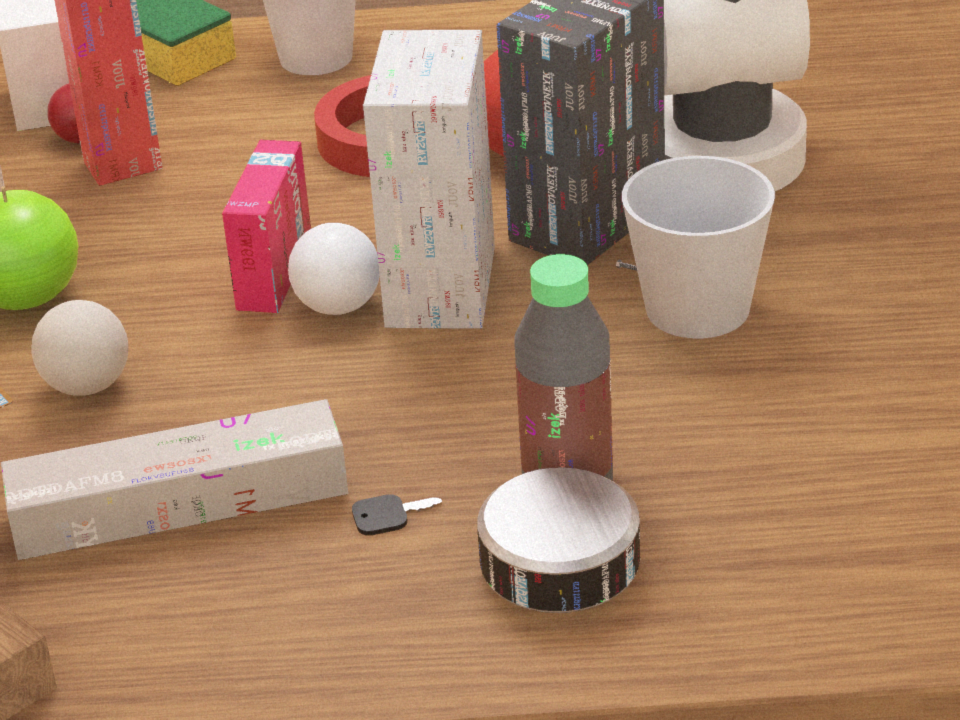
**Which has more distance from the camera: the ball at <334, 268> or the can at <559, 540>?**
ball

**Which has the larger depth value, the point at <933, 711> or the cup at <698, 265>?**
cup at <698, 265>

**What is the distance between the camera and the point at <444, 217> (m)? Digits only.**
1.33

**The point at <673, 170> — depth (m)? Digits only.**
1.37

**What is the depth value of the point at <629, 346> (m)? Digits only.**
1.35

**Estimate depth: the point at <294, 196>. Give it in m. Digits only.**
1.42

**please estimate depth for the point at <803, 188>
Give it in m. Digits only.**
1.49

